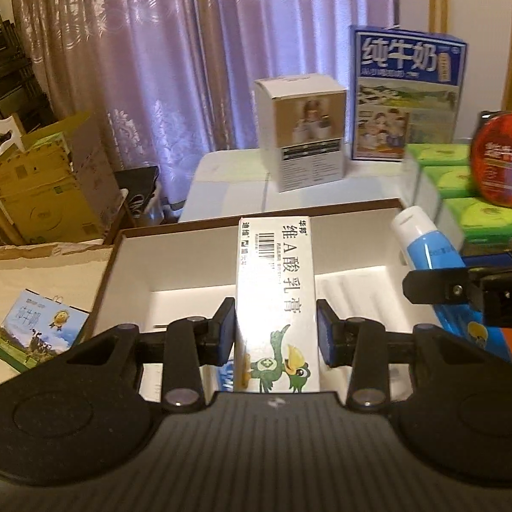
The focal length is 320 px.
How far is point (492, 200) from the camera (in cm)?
37.0
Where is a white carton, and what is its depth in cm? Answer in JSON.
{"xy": [301, 111], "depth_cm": 49.9}
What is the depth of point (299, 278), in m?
0.149
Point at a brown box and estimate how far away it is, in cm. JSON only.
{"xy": [56, 194], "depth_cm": 89.7}
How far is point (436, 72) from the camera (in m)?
0.507
